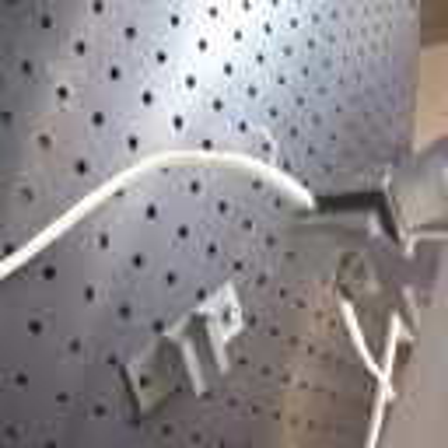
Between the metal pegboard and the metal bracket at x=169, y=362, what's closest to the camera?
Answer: The metal bracket
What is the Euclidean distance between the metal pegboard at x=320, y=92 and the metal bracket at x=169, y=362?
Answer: ~0.234m
